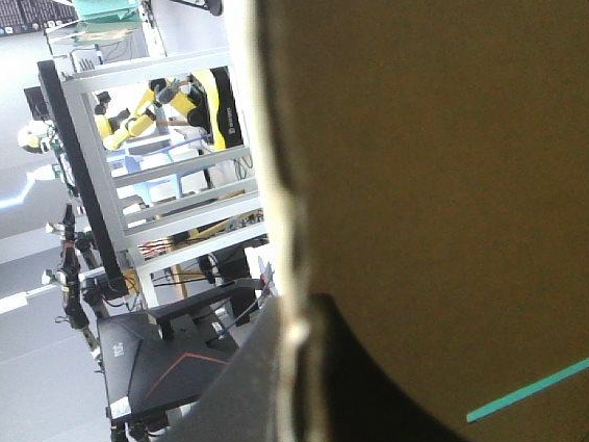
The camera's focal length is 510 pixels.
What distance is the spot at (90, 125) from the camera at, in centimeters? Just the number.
211.6
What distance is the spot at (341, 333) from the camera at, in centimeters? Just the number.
9.7
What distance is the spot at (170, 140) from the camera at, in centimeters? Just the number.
442.0
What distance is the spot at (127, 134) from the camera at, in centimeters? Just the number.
445.6
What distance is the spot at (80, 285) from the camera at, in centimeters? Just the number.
218.1
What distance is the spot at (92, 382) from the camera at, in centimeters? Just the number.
360.6
